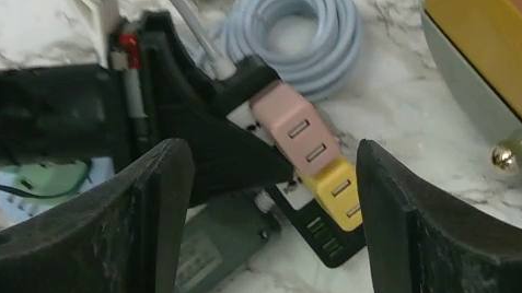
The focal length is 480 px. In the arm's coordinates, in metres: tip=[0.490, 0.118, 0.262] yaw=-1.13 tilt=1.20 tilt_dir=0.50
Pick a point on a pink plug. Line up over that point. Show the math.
Pink plug: pixel (294, 121)
Spot straight below the gripper: (328, 208)
Gap right in the image ≈ -0.005 m
Gap up in the image ≈ 0.031 m
Image right, in the arm's axes = (cos(yaw), sin(yaw)) = (cos(-1.13), sin(-1.13)) = (0.427, -0.904)
Image up, in the arm's axes = (-sin(yaw), cos(yaw)) = (0.904, 0.427)
Move = gap right · image right + gap up · image up = -0.005 · (0.427, -0.904) + 0.031 · (0.904, 0.427) = (0.026, 0.018) m
New position = tip + move = (0.490, 0.118) + (0.026, 0.018) = (0.516, 0.136) m
Distance to move = √(0.026² + 0.018²) = 0.032 m
Already lined up (within 0.02 m)? 0.032 ≥ 0.02, so no
